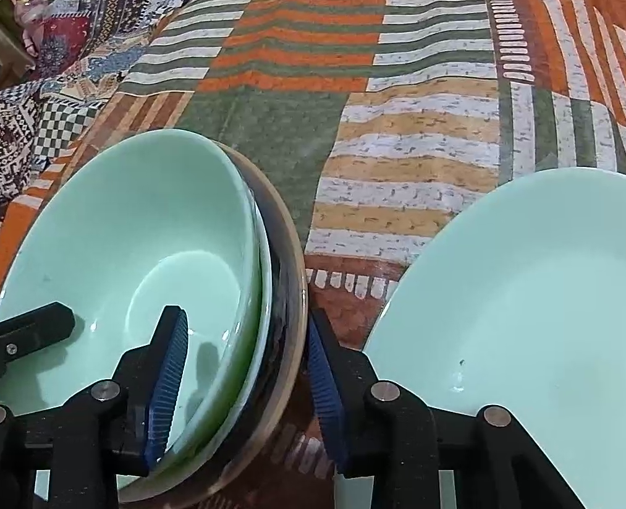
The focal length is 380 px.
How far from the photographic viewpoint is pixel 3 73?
688 millimetres

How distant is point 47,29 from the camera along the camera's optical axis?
0.62 meters

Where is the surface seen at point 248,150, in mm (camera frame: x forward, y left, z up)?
(199, 34, 56)

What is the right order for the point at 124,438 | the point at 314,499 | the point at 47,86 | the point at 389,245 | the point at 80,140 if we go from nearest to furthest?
the point at 124,438
the point at 314,499
the point at 389,245
the point at 80,140
the point at 47,86

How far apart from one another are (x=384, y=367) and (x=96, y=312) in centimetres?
13.4

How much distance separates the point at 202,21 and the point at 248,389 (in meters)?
0.30

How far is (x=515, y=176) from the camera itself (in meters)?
0.15

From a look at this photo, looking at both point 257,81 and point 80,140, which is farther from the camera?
point 80,140

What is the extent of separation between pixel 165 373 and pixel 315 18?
0.26 m

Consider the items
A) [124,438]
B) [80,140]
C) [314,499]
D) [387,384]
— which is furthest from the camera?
[80,140]

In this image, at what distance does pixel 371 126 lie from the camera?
0.599ft

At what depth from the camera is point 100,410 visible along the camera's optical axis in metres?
0.07

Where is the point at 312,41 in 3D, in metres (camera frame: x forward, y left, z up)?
(0.229, -0.005, 0.142)

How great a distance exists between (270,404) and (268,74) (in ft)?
0.65

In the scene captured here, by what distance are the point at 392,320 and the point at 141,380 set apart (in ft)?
0.25

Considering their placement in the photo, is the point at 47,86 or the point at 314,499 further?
the point at 47,86

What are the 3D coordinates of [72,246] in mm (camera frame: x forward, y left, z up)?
(155, 112, 2)

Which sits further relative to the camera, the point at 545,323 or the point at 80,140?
the point at 80,140

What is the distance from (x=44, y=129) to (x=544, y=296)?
65.3cm

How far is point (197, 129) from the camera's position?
21.7 centimetres

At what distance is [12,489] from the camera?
0.05 m

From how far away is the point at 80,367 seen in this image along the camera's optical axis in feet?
0.49

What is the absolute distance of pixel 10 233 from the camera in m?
0.26
